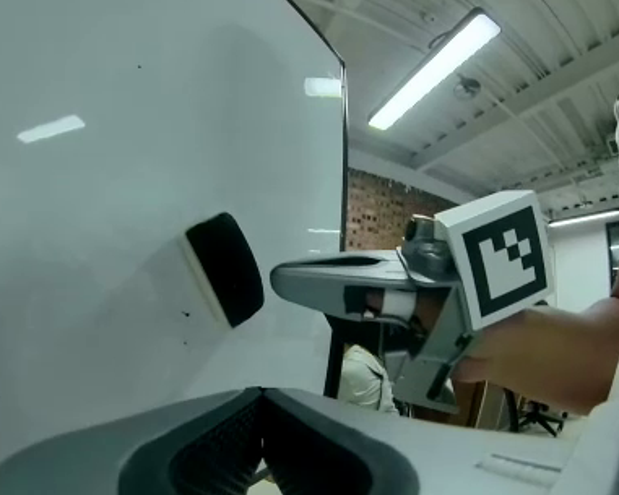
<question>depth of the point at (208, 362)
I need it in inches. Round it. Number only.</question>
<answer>9</answer>
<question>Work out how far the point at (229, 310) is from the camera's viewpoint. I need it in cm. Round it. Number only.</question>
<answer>24</answer>
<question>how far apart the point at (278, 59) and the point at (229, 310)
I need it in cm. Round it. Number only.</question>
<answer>42</answer>
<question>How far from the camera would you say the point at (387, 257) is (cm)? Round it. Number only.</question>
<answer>20</answer>
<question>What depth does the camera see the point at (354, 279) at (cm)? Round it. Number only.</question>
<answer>15</answer>
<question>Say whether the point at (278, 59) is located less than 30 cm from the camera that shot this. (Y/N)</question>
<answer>N.</answer>
